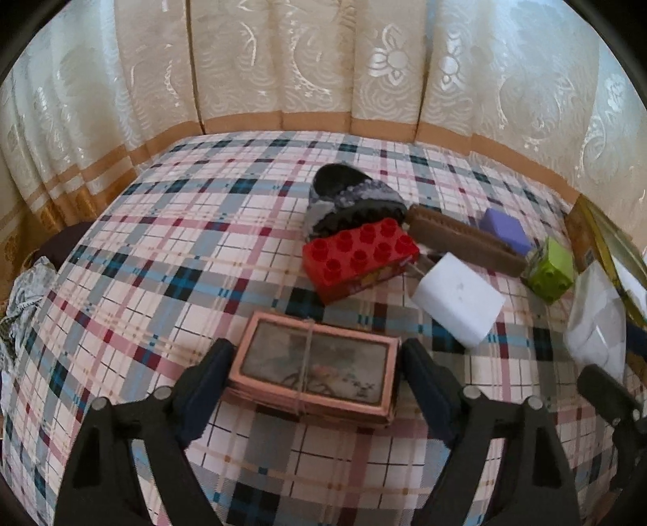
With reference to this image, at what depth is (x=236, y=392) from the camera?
0.10m

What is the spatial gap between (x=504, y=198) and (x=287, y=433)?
306 millimetres

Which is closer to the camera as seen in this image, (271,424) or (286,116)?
(271,424)

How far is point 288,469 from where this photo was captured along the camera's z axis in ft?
0.28

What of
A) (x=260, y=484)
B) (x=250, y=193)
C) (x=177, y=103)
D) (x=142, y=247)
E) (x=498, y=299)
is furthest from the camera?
(x=177, y=103)

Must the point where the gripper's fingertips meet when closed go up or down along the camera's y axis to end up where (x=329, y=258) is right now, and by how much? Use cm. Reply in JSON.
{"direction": "up", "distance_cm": 4.4}

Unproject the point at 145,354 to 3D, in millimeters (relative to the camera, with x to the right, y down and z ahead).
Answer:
(-100, 46, 114)

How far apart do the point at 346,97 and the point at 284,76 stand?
0.09 m

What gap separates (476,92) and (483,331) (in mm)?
301

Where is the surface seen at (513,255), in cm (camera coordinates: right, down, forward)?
(14.1, -1.6, 13.6)

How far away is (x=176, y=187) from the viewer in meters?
0.22

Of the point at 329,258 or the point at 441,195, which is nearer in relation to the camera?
the point at 329,258

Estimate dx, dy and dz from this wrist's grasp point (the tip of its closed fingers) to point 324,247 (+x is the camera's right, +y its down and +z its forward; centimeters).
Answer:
(0.4, -5.1, 0.6)

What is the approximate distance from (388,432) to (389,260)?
0.09m

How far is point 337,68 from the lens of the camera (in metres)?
0.22

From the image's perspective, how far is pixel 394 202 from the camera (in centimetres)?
15.3

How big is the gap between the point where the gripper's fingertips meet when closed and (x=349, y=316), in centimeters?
2.3

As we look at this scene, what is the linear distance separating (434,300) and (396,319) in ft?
0.08

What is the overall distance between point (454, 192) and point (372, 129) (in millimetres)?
144

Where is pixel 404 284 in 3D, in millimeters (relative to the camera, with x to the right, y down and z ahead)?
(54, 5, 145)

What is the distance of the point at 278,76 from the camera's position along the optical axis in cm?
23.9

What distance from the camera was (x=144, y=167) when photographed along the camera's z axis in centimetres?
33.0

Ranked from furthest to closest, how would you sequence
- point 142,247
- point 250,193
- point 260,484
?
point 250,193 > point 142,247 > point 260,484

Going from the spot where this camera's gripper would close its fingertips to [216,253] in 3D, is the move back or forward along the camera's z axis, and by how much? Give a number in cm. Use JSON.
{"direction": "forward", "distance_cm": 3.0}

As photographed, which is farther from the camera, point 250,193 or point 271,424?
point 250,193

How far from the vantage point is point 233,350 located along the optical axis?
0.10m

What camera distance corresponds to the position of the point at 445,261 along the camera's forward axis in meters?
0.13
